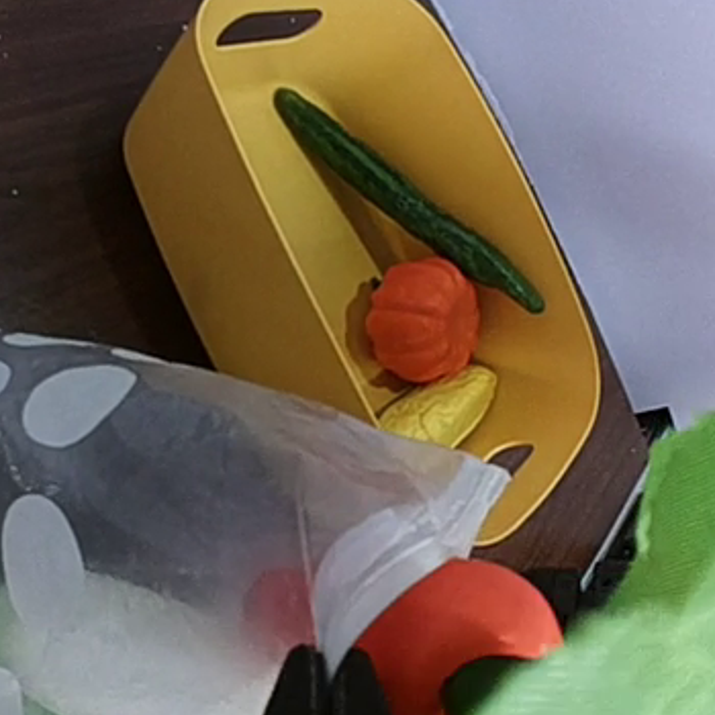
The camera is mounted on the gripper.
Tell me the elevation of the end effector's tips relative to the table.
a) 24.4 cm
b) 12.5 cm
a
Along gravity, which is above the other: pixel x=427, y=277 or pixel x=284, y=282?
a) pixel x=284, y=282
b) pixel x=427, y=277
a
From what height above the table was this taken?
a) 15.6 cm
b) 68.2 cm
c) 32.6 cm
c
